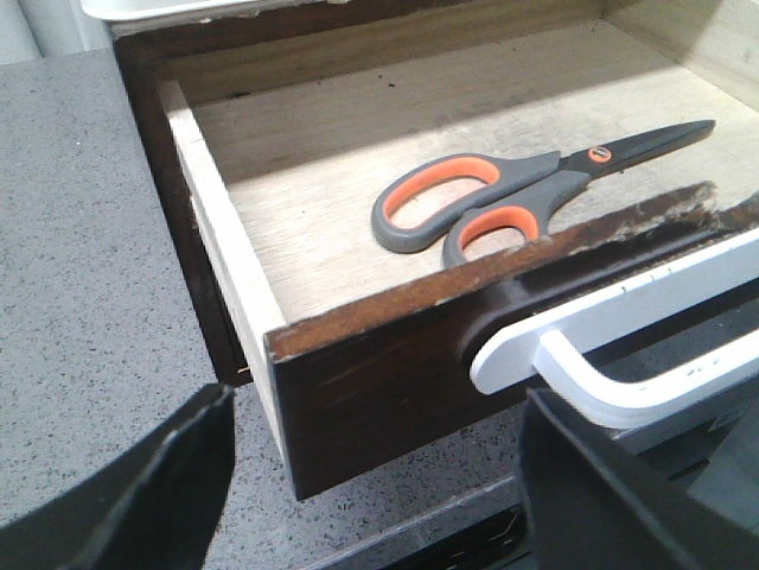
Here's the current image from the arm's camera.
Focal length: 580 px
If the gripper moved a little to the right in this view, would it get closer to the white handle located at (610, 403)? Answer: yes
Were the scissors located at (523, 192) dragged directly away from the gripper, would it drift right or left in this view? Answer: right
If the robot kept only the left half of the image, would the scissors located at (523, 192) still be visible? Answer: no
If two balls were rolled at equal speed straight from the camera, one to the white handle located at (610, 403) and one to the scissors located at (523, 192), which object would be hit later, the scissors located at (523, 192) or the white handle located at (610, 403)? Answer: the scissors
